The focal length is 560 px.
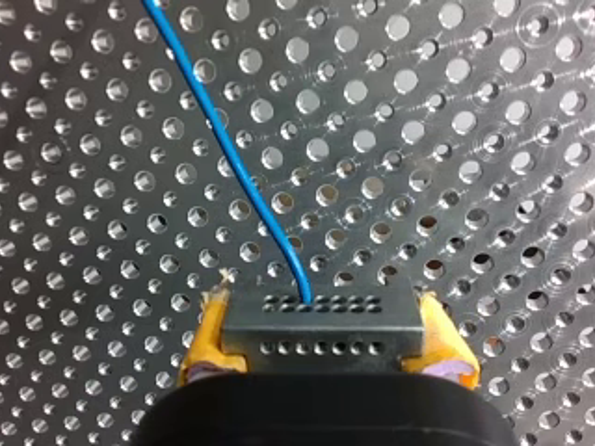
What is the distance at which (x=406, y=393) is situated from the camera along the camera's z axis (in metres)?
0.077

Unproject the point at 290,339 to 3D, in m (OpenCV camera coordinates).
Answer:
(-0.001, 0.023, 0.109)

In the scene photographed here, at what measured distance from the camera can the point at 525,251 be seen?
0.234 metres

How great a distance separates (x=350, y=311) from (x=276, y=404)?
41 mm

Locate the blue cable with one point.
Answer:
(224,131)

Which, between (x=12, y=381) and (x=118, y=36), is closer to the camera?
(x=118, y=36)

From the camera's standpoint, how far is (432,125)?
0.225 meters

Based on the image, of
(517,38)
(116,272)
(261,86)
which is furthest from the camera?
(116,272)

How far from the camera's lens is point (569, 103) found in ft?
0.701

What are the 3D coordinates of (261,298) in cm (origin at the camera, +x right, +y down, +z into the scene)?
(-0.8, 1.6, 11.9)

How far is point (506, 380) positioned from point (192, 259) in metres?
0.154

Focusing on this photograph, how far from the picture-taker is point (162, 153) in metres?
0.252

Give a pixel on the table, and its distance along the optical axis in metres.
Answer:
(569,140), 0.217 metres

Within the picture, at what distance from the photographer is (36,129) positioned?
25.6 centimetres

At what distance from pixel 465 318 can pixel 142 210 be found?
6.05 inches

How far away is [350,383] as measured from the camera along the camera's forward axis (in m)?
0.079

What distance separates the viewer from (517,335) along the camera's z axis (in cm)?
24.4

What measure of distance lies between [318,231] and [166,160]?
74mm

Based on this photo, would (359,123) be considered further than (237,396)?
Yes

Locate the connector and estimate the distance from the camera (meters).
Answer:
[322, 322], 0.110 meters
